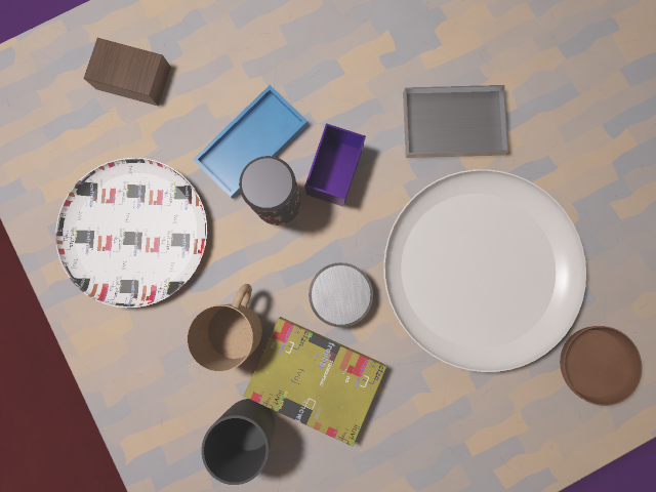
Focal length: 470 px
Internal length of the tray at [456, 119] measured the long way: 13.6 centimetres
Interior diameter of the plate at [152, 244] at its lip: 20.3 centimetres
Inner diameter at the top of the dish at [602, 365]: 9.9 centimetres
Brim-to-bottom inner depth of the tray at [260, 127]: 1.1 centimetres
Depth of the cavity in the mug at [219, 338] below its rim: 8.8 centimetres
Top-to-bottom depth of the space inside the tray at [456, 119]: 1.6 centimetres
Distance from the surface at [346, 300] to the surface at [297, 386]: 12.8 centimetres
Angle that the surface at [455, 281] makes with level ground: 0 deg
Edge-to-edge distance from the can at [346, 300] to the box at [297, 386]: 1.9 centimetres
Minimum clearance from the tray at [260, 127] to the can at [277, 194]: 1.6 centimetres
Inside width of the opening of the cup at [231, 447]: 7.1 centimetres
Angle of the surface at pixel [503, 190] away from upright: 60 deg
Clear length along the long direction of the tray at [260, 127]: 14.1 centimetres
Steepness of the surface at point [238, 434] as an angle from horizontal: 0 deg
